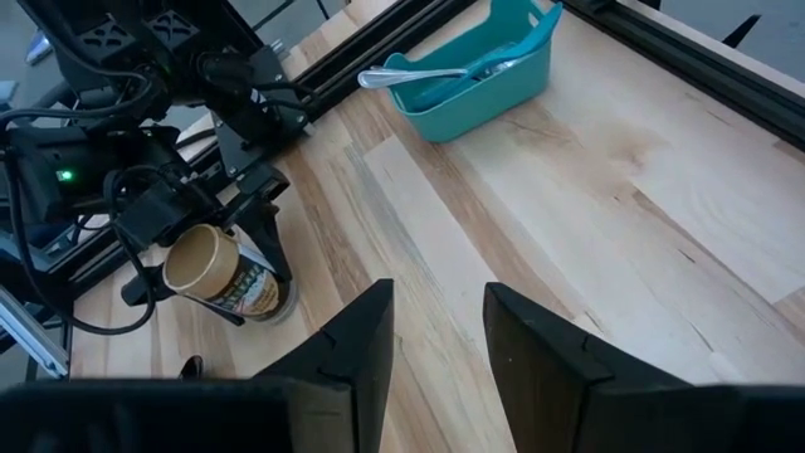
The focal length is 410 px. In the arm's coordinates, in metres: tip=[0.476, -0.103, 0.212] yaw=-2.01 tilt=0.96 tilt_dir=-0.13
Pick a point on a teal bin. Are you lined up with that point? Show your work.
Teal bin: pixel (493, 95)
Spot straight below the gripper: (546, 403)
Offset right in the picture ≈ 0.003 m
Offset up in the picture ≈ 0.260 m
Picture right, in the arm's axes = (cos(yaw), sin(yaw)) = (cos(-2.01), sin(-2.01)) = (-0.425, -0.905)
Picture up, in the arm's axes = (-sin(yaw), cos(yaw)) = (0.905, -0.425)
Move = offset right × picture right + offset up × picture up = 0.003 × (-0.425, -0.905) + 0.260 × (0.905, -0.425) = (0.234, -0.113) m
Goal = tip + move = (0.476, -0.103) + (0.234, -0.113) = (0.710, -0.216) m
Distance to move = √(0.234² + (-0.113)²) = 0.260 m
Lined up (within 0.02 m)? 0.260 ≥ 0.02, so no
